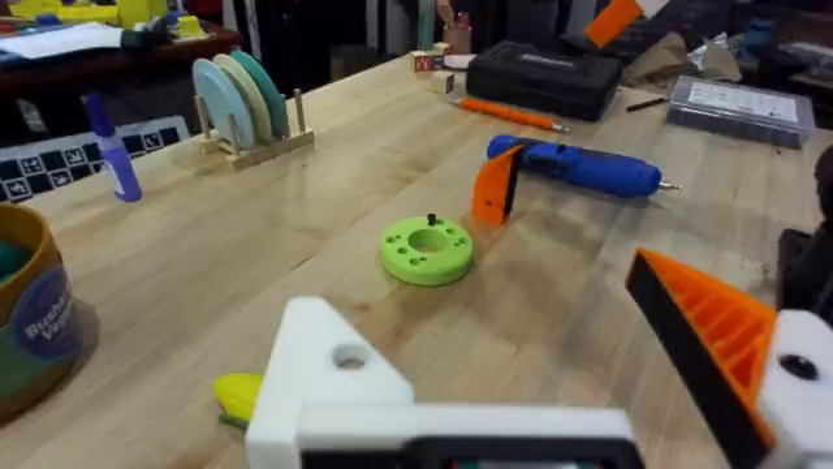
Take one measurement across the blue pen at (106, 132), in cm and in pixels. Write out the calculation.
Actual size ≈ 11.5 cm
Edge pixels: (93, 93), (130, 200)
Size in pixels = √((130 − 93)² + (200 − 93)²) = 113 px
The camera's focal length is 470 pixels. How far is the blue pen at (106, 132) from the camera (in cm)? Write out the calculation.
Distance from the camera = focal length × actual size ÷ size in pixels = 470 × 11.5 ÷ 113 = 47.8 cm
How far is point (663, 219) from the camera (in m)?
0.534
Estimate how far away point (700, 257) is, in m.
0.481
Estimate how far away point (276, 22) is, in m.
2.452
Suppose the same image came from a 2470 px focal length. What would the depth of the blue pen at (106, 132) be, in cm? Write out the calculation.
Distance from the camera = focal length × actual size ÷ size in pixels = 2470 × 11.5 ÷ 113 = 251.4 cm
